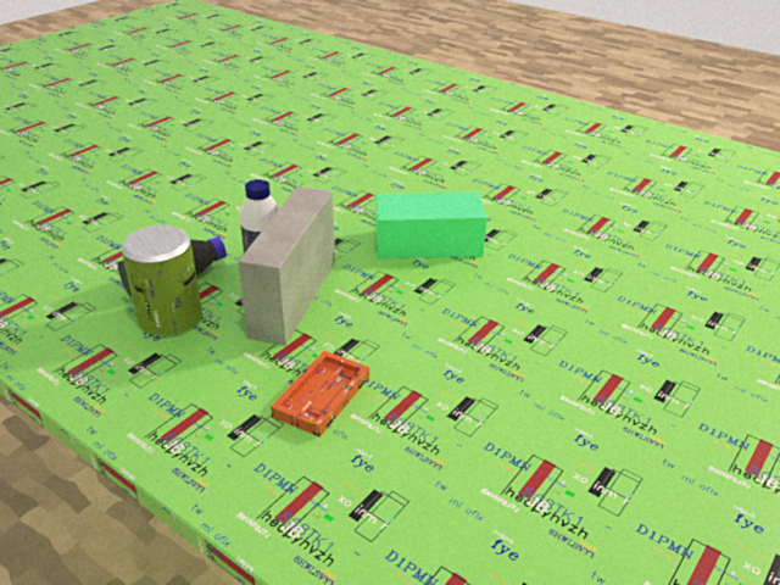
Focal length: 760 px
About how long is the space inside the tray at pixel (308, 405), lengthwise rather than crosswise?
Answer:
9 cm
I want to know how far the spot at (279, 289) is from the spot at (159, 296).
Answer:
14 cm
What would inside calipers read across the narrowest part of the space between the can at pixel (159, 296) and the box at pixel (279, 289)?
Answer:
7 cm
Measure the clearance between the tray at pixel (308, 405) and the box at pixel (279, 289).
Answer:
5 cm
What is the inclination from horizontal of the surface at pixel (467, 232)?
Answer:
90 degrees
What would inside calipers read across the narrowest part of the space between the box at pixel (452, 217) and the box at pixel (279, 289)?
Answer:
6 cm
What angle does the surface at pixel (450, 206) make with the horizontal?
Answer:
0 degrees
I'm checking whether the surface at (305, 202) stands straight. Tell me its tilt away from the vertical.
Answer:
90 degrees
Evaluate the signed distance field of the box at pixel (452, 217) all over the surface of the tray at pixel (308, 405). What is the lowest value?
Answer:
22 cm
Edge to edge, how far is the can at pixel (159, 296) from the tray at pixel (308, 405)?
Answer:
16 cm
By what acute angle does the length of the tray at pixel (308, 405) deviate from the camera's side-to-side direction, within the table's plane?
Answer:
62 degrees
